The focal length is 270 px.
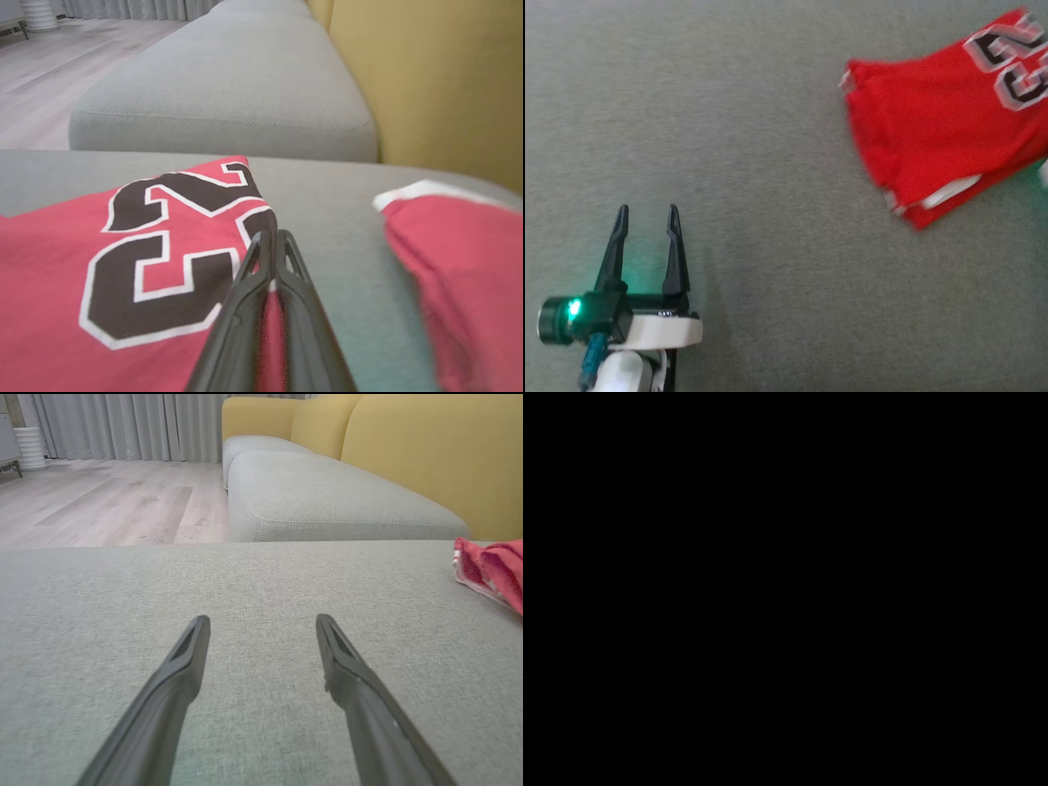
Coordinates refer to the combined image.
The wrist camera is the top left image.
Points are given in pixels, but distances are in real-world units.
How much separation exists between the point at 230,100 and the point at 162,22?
3.223m

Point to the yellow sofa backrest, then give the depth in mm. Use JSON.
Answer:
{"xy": [465, 82], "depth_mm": 331}

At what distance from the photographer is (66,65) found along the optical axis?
69.85 inches

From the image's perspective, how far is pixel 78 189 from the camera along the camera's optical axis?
8.80 inches

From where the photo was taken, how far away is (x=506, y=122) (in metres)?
0.335

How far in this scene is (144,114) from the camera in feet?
1.473

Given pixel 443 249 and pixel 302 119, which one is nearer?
pixel 443 249

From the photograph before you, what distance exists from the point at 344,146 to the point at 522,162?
253 millimetres

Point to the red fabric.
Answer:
(29, 283)

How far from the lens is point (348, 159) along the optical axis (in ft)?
1.489

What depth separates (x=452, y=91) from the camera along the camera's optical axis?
345 mm

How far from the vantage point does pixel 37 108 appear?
1.251 m

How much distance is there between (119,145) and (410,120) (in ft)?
1.541

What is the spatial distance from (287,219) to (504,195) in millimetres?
272

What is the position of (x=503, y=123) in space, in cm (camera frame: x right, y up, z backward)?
(31.4, 9.6, -33.6)

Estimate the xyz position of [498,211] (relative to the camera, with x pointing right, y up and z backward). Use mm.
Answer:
(152, -9, -163)

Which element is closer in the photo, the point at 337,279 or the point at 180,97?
the point at 337,279

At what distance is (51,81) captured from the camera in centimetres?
153.3

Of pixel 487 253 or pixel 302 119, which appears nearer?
pixel 487 253
